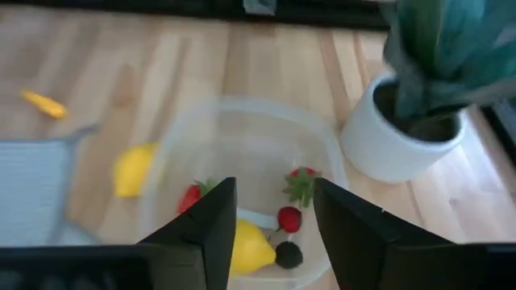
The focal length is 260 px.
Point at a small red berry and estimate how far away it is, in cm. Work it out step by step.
Pixel: (288, 217)
Opposite edges: (289, 206), (289, 233)
Span in pixels = 233 − 206 = 27 px
Actual span ≈ 2.3 cm
Distance = focal length × actual span / span in pixels = 260 × 2.3 / 27 = 22.1 cm
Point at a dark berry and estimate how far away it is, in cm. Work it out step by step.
Pixel: (288, 254)
Opposite edges: (289, 241), (289, 269)
Span in pixels = 269 − 241 = 28 px
Actual span ≈ 2.2 cm
Distance = focal length × actual span / span in pixels = 260 × 2.2 / 28 = 20.4 cm
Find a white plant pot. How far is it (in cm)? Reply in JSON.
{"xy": [403, 132], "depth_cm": 23.9}
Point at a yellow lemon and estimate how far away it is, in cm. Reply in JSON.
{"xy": [245, 246], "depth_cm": 19.5}
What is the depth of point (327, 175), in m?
0.248
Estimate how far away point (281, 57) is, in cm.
37.7
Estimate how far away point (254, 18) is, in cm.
41.3
